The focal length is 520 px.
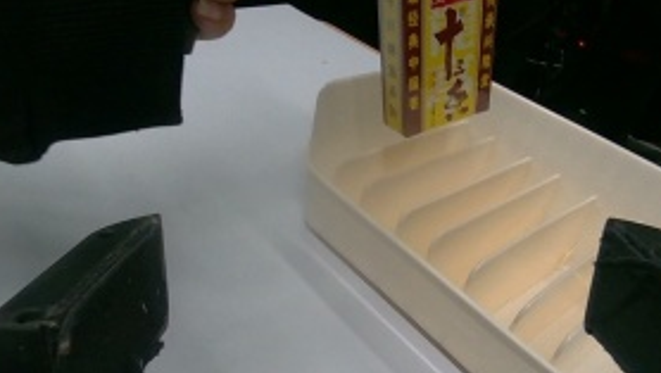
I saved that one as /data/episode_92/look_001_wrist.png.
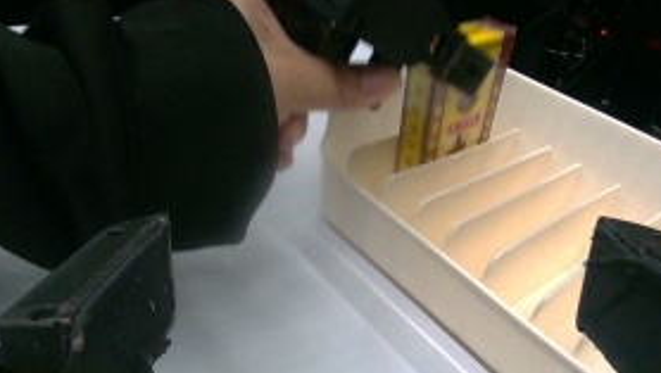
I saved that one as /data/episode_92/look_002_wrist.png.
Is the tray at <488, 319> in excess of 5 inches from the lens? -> Yes.
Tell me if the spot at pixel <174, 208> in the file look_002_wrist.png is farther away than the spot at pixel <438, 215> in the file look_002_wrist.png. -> No.
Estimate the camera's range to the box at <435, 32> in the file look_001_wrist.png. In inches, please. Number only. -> 10.5
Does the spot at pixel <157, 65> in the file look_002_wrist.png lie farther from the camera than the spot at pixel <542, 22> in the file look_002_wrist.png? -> No.
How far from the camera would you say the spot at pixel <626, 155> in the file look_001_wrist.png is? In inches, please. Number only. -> 12.0
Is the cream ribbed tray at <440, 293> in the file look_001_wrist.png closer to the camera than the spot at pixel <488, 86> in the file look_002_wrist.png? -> Yes.
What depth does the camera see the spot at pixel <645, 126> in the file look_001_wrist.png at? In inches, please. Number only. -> 70.4
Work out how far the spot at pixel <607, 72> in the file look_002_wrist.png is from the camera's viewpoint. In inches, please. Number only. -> 80.9
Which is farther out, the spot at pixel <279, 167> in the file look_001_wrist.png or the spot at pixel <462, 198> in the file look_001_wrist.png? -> spot at pixel <279, 167> in the file look_001_wrist.png
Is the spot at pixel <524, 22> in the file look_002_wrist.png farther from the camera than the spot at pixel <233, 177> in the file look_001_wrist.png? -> Yes.
